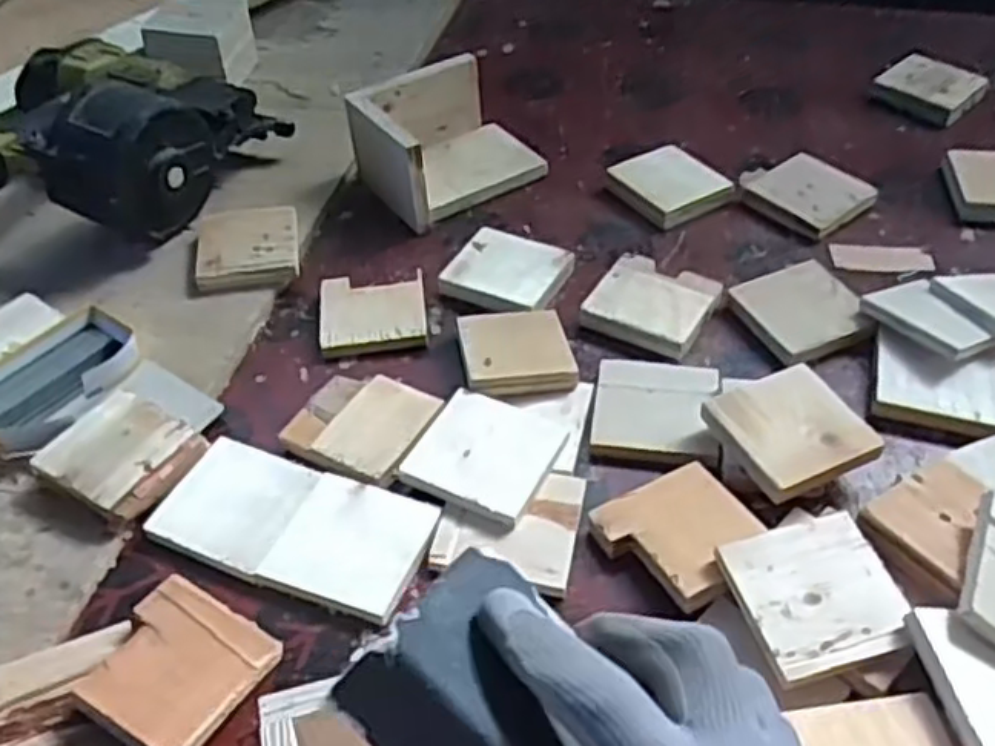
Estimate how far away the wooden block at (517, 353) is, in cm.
72.1
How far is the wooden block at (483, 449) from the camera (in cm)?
65.0
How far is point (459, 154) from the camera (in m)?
0.868
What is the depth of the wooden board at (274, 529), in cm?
62.6
